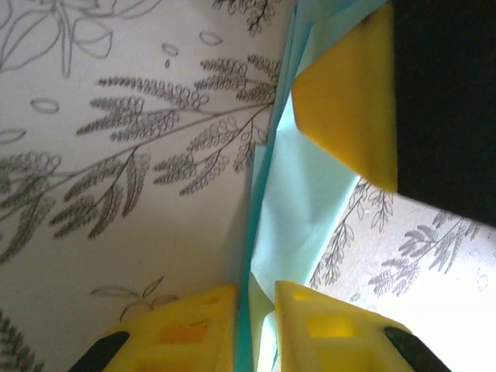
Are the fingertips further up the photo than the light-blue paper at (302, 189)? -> No.
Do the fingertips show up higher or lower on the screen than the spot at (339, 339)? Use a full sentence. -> The fingertips are higher in the picture.
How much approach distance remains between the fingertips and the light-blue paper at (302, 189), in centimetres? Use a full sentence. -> Depth-wise, along the approach, the light-blue paper at (302, 189) lies in front of the fingers by 2.4 cm.
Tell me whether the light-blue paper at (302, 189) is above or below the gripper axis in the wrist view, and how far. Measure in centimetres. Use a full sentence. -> Relative to where the jaws point in the wrist view, the light-blue paper at (302, 189) is 2.5 cm up.
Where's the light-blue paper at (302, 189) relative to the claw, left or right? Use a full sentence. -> The light-blue paper at (302, 189) is positioned to the gripper's right.
